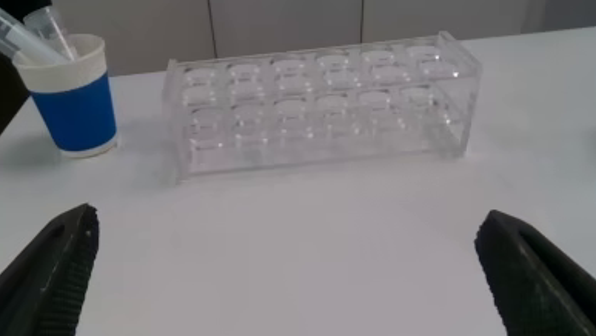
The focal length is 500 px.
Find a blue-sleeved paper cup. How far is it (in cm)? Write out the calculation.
Location: (70, 87)
Endpoints: (39, 110), (107, 87)
Size in pixels = √((107 − 39)² + (110 − 87)²) = 72 px
Real size ≈ 6.2 cm
Depth = focal length × real size ÷ size in pixels = 500 × 6.2 ÷ 72 = 43.1 cm
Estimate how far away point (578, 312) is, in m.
0.085
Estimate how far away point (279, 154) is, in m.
0.413
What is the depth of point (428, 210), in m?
0.357
